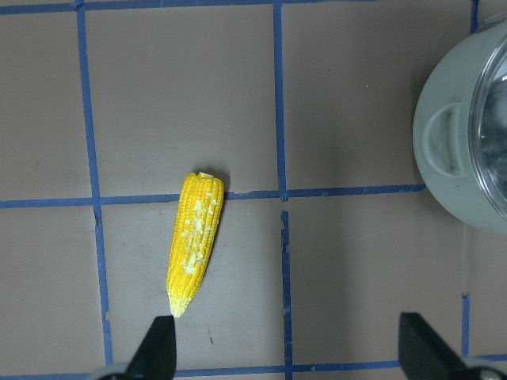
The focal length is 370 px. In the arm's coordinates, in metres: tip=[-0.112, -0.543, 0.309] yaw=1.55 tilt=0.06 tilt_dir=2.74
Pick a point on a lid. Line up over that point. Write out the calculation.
Lid: at (493, 106)
Going straight down, the gripper lands at: (262, 221)
Error right in the picture ≈ 0.270 m
Error up in the picture ≈ 0.134 m
Picture right, in the arm's axes = (cos(yaw), sin(yaw)) = (cos(1.55), sin(1.55)) = (0.021, 1.000)
Picture up, in the arm's axes = (-sin(yaw), cos(yaw)) = (-1.000, 0.021)
Move = error right × picture right + error up × picture up = 0.270 × (0.021, 1.000) + 0.134 × (-1.000, 0.021) = (-0.128, 0.273) m
New position = tip + move = (-0.112, -0.543) + (-0.128, 0.273) = (-0.240, -0.270) m
Length of the move = √((-0.128)² + 0.273²) = 0.302 m
Already lined up (within 0.02 m)? 0.302 ≥ 0.02, so no
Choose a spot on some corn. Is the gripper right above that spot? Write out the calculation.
Corn: at (201, 197)
Going straight down, the gripper lands at: (262, 221)
Error right in the picture ≈ -0.070 m
Error up in the picture ≈ 0.037 m
Picture right, in the arm's axes = (cos(yaw), sin(yaw)) = (cos(1.55), sin(1.55)) = (0.021, 1.000)
Picture up, in the arm's axes = (-sin(yaw), cos(yaw)) = (-1.000, 0.021)
Move = error right × picture right + error up × picture up = -0.070 × (0.021, 1.000) + 0.037 × (-1.000, 0.021) = (-0.038, -0.069) m
New position = tip + move = (-0.112, -0.543) + (-0.038, -0.069) = (-0.150, -0.612) m
Length of the move = √((-0.038)² + (-0.069)²) = 0.079 m
Lined up (within 0.02 m)? 0.079 ≥ 0.02, so no
